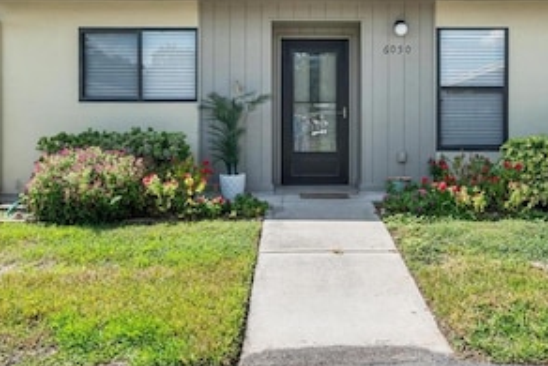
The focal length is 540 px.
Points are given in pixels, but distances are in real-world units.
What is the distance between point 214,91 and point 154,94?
0.83 m

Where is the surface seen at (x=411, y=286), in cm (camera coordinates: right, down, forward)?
(109, 79, 430)

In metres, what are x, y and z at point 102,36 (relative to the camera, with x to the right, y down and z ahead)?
(-2.36, -2.04, 7.40)

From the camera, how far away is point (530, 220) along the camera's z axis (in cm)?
617

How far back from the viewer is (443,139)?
7.52 metres

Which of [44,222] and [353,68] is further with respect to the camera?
[353,68]

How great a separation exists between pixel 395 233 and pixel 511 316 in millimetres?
2083

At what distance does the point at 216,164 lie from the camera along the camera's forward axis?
7.60m

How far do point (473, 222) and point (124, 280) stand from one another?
3825 millimetres

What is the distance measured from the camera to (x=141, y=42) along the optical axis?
7.38m

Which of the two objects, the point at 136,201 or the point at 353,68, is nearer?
the point at 136,201

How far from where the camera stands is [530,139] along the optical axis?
21.7 feet

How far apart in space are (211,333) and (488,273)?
2353mm

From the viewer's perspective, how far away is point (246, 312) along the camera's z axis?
12.6 ft

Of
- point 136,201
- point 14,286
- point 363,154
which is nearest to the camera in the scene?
point 14,286

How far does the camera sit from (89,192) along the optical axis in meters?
5.98

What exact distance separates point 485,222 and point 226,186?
3.20 meters

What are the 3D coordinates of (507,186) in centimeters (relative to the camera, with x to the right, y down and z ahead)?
(282, 3, 645)

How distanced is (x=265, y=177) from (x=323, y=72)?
1.79m

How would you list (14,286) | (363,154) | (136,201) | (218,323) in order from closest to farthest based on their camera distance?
(218,323) → (14,286) → (136,201) → (363,154)

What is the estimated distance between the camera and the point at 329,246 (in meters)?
5.33

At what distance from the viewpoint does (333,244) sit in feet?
17.7

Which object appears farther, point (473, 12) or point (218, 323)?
point (473, 12)
